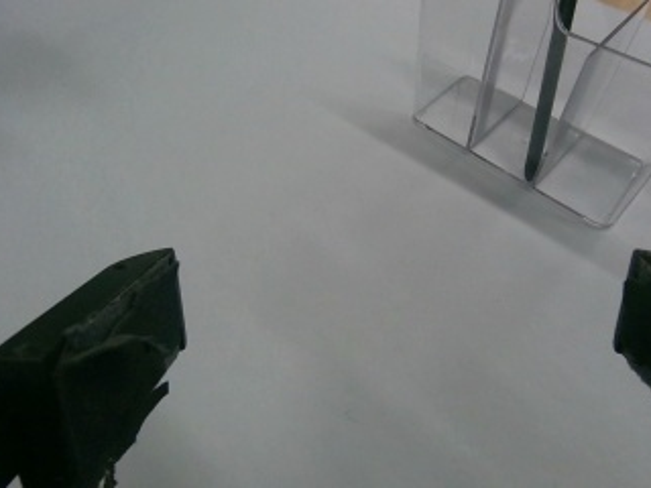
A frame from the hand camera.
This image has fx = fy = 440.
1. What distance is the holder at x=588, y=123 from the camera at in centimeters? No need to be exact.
18
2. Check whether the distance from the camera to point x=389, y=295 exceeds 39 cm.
No.
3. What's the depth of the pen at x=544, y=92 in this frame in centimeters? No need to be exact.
18
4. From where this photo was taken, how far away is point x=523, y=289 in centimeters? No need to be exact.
20
